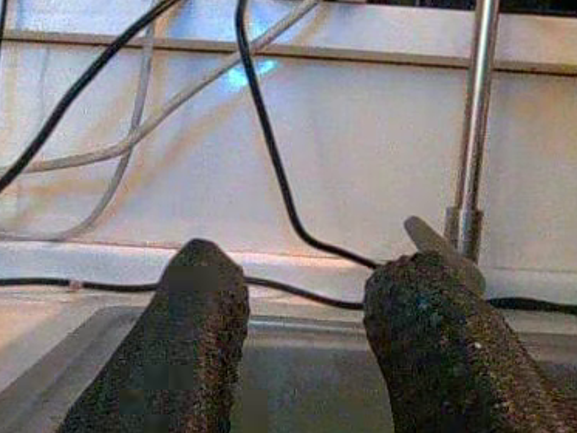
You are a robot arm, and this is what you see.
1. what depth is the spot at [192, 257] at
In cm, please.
9.9 centimeters
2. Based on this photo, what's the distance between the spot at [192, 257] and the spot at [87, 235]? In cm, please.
43.1 centimeters
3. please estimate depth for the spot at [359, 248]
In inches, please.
20.1 inches
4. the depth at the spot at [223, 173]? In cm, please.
49.8 centimeters
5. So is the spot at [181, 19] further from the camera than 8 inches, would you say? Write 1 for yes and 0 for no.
1
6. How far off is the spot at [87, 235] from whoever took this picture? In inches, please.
19.8 inches
